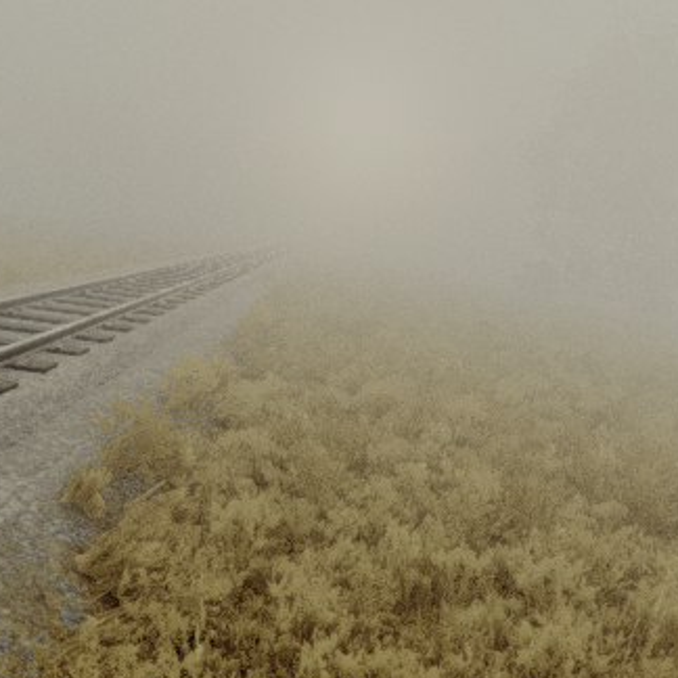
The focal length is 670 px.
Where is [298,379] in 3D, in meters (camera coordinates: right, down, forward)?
(-0.60, 0.68, 10.83)

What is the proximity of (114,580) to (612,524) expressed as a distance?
5.15 m

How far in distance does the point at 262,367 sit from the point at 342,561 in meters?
6.72

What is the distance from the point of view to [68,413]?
7.41 meters

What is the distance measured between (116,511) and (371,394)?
5.38m

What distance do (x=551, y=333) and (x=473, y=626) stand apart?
1948 cm

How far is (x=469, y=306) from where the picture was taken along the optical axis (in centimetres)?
2821

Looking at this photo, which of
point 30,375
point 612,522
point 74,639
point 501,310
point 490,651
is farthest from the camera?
point 501,310

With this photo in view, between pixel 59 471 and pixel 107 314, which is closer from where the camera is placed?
pixel 59 471

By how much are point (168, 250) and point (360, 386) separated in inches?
1040

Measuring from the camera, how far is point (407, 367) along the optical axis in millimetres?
12954

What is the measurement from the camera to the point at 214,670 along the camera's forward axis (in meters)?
4.21

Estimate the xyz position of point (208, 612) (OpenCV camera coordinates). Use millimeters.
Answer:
(-897, 1927, 4730)

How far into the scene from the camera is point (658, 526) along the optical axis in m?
7.54

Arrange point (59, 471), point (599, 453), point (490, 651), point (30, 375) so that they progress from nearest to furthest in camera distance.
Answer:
point (490, 651) → point (59, 471) → point (30, 375) → point (599, 453)

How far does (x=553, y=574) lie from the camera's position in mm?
5029

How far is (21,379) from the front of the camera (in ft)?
25.9

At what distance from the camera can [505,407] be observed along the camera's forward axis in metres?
11.4

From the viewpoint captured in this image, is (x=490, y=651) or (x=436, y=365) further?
(x=436, y=365)

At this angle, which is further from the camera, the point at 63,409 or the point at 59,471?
the point at 63,409
